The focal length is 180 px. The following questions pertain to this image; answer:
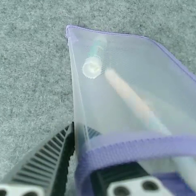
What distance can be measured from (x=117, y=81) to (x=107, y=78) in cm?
1.4

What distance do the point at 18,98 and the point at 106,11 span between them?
17.3 cm

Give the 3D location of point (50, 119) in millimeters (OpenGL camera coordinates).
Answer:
(-66, -30, -251)

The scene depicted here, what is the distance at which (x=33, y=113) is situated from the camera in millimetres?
248

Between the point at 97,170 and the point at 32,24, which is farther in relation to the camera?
the point at 32,24

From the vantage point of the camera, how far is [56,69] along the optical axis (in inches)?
9.99

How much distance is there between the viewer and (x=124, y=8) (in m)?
0.27

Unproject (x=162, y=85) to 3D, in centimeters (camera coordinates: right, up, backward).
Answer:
(8.8, 1.8, -25.7)

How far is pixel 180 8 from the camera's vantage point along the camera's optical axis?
0.28 meters

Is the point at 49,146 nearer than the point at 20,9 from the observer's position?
Yes

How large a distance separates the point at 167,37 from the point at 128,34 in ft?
0.19

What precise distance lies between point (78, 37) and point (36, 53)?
0.06 meters

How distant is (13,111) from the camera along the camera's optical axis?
245 mm

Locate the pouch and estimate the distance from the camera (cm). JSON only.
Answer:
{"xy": [131, 90], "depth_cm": 25.0}

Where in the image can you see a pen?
(139, 108)

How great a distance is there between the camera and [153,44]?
0.903 ft

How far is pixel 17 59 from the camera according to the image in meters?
0.25

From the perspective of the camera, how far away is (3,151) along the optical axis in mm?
242
